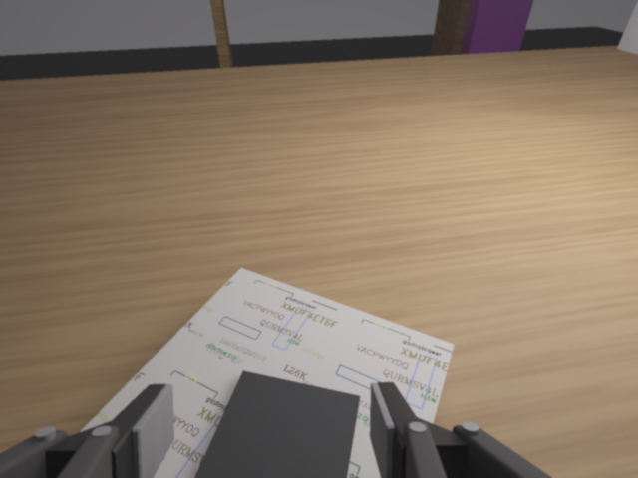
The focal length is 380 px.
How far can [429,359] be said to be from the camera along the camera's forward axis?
219 mm

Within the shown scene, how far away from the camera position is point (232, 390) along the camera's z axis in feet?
0.672

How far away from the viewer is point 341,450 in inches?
6.91

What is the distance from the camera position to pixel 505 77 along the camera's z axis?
2.537 ft

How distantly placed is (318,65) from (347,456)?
85.7cm

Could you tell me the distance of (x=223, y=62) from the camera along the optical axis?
1838 mm

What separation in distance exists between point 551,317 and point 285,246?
21.9 cm

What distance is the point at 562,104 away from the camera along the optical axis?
64.1 cm

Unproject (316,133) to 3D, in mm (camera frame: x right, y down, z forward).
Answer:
(-4, -154, 553)

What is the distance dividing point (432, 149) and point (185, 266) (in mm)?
351

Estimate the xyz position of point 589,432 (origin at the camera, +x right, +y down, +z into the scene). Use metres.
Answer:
(0.152, 0.109, 0.212)

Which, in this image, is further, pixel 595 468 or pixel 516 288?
pixel 516 288

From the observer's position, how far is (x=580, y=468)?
19.8 centimetres

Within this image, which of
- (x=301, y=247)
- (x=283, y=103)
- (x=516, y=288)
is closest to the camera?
(x=516, y=288)

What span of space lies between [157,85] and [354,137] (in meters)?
0.465

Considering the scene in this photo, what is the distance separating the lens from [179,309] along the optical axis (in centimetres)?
28.8

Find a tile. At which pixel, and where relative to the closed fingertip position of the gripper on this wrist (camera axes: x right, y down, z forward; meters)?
(282,431), offset (-0.001, 0.030, 0.043)

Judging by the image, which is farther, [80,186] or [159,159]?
[159,159]
